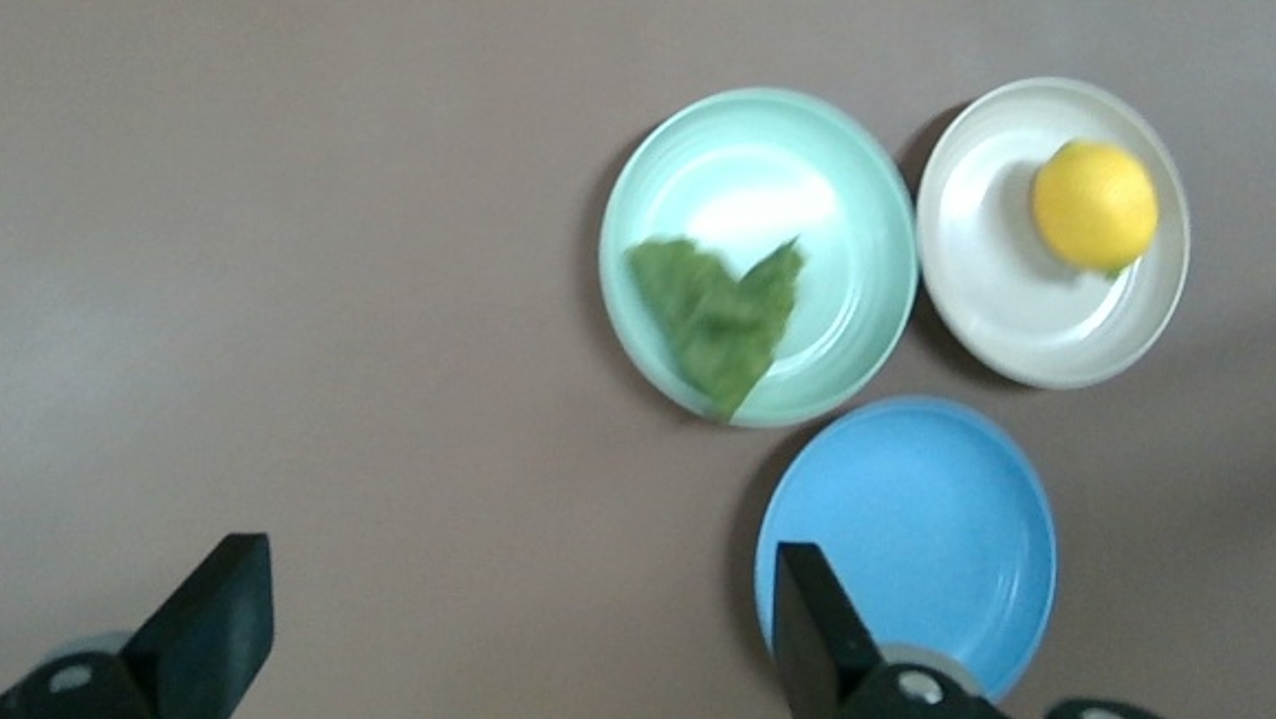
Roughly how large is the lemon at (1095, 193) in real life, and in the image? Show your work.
Real size ≈ 8.3 cm
Edges: (1095, 142), (1095, 272)
Size in the image = 272 − 142 = 130 px
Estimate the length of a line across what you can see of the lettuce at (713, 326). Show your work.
Real size ≈ 9.6 cm
Edges: (712, 411), (715, 252)
Size in the image = √((715 − 712)² + (411 − 252)²) = 159 px
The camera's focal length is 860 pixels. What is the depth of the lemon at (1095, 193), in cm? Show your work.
Distance = focal length × real size ÷ size in the image = 860 × 8.3 ÷ 130 = 54.9 cm
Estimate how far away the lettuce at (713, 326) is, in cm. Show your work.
Distance = focal length × real size ÷ size in the image = 860 × 9.6 ÷ 159 = 51.9 cm
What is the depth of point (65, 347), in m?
0.476
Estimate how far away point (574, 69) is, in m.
0.535
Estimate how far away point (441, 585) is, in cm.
50.2
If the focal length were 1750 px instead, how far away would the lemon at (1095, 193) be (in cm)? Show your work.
Distance = focal length × real size ÷ size in the image = 1750 × 8.3 ÷ 130 = 111.7 cm
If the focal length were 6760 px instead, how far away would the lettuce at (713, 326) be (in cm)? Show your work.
Distance = focal length × real size ÷ size in the image = 6760 × 9.6 ÷ 159 = 408.2 cm
